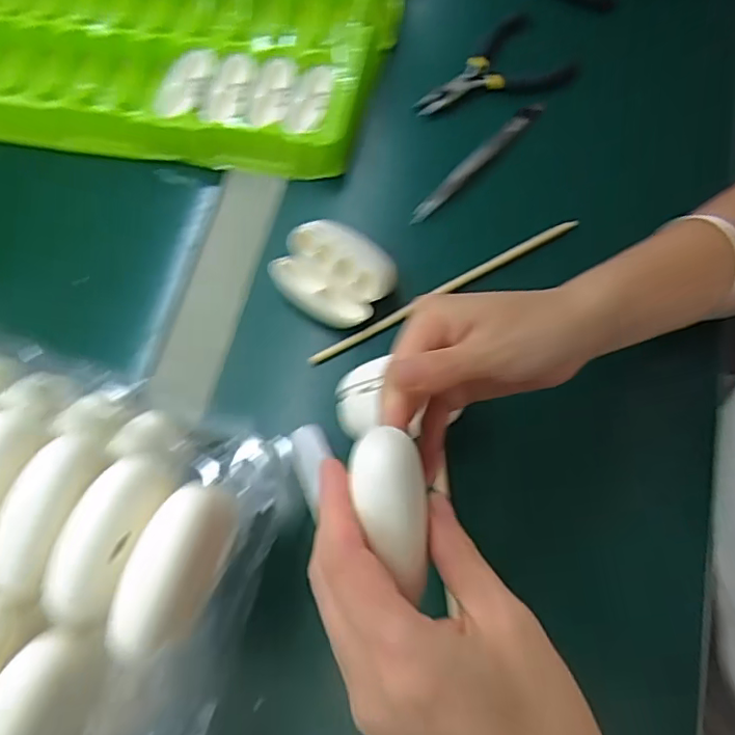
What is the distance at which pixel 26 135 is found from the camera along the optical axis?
44.5 cm

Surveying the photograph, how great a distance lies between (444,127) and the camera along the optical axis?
0.428 m

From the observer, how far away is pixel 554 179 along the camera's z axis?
42.0cm

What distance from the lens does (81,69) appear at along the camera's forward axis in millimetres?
464

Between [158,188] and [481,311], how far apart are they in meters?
0.289

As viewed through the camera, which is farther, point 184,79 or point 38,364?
point 184,79

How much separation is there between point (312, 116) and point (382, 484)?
0.299 m

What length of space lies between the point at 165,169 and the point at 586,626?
1.366ft

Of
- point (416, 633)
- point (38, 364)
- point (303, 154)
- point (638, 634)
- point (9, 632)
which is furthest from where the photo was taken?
point (303, 154)

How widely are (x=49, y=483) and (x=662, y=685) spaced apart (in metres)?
0.345

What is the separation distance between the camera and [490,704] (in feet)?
0.570

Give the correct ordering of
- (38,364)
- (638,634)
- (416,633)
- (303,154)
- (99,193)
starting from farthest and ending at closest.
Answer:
(99,193)
(303,154)
(638,634)
(38,364)
(416,633)

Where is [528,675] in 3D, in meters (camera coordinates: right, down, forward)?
(0.050, 0.094, 0.183)

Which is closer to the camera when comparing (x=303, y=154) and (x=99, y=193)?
(x=303, y=154)

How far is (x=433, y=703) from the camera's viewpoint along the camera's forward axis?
169mm

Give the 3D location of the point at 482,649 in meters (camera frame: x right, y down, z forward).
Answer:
(0.035, 0.087, 0.184)

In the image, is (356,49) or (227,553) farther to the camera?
(356,49)

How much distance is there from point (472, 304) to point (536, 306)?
1.10 inches

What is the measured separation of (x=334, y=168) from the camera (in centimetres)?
41.1

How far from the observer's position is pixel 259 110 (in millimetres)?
420

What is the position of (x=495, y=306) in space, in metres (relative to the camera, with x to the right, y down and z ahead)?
(0.058, -0.027, 0.268)

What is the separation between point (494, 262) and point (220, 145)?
203mm

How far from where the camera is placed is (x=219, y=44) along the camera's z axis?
435mm
